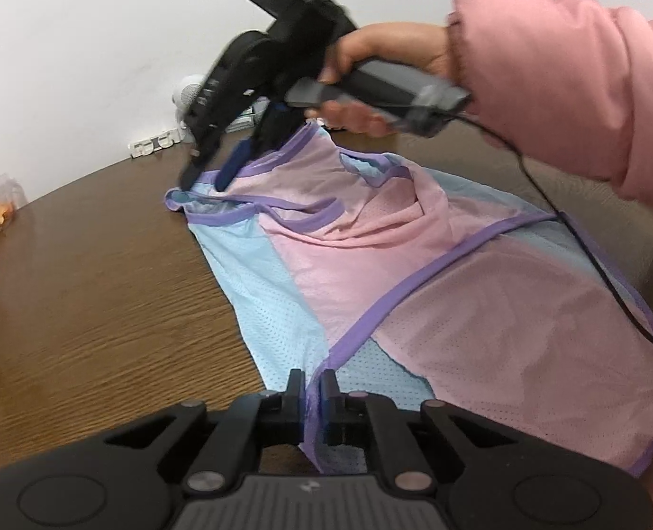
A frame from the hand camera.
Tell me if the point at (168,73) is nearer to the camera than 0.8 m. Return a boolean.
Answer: true
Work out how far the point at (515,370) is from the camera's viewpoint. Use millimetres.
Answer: 176 mm
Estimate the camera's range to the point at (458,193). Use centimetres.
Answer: 34.4 cm
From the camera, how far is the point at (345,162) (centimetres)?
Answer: 40.3 cm
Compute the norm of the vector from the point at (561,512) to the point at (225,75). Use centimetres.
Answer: 26.6 cm
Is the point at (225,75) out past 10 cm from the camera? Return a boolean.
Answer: true
